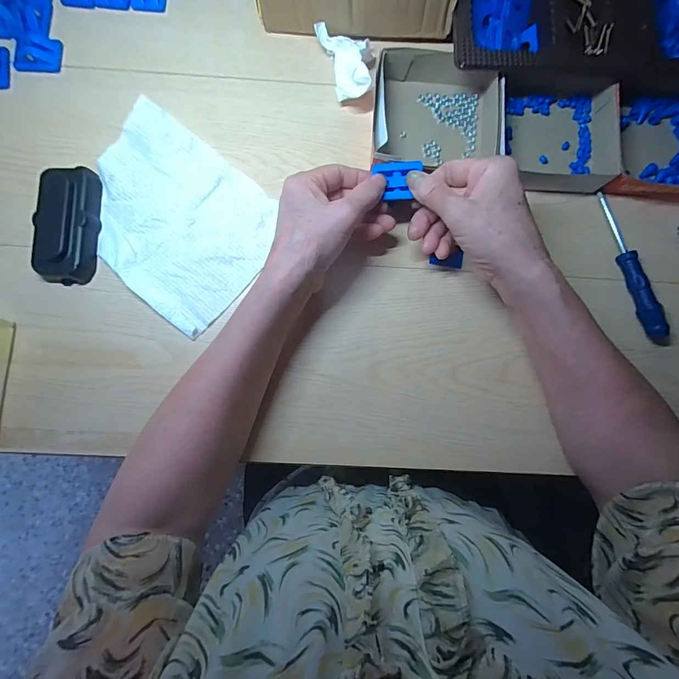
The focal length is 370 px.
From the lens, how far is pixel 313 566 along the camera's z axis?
246mm

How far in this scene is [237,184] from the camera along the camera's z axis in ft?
1.220

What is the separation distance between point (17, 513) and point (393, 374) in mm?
1227

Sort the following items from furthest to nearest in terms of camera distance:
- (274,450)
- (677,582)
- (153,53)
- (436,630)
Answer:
(153,53), (274,450), (677,582), (436,630)

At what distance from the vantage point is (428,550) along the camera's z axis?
0.841 ft

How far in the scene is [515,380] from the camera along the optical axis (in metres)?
0.353

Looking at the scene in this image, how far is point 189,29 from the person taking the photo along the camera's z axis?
399 mm

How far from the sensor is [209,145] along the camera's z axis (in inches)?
14.57

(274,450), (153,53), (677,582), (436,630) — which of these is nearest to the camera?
(436,630)

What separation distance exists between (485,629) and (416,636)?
0.040m

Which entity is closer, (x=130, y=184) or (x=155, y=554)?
(x=155, y=554)

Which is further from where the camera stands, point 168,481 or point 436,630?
point 168,481

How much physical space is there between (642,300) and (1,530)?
1.491m

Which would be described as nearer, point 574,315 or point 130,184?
point 574,315

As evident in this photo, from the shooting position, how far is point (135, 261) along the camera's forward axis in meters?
0.356

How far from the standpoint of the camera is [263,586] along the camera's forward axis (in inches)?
9.34

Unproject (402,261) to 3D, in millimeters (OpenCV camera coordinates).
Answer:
(64, -79, 370)

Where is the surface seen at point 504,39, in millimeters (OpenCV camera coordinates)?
(168, -305, 375)

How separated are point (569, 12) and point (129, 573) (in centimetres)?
66.2

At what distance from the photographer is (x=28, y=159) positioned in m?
0.372

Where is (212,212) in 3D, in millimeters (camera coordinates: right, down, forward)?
(-127, -127, 368)

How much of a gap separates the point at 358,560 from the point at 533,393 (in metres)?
0.225

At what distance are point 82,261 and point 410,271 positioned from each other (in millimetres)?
314
